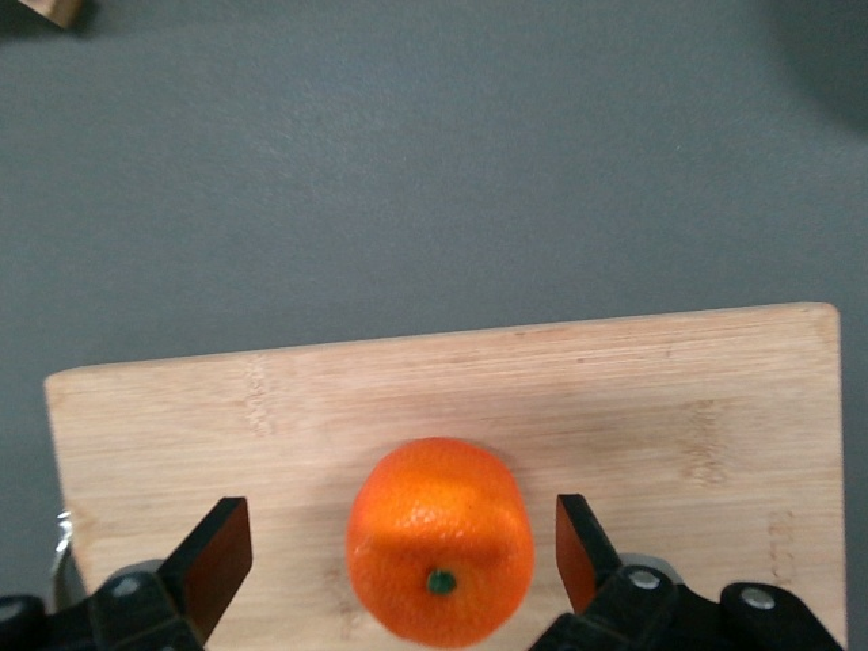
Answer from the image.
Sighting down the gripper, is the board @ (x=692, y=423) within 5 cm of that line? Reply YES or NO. NO
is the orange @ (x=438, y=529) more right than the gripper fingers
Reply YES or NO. YES
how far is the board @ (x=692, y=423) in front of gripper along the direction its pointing 53 mm
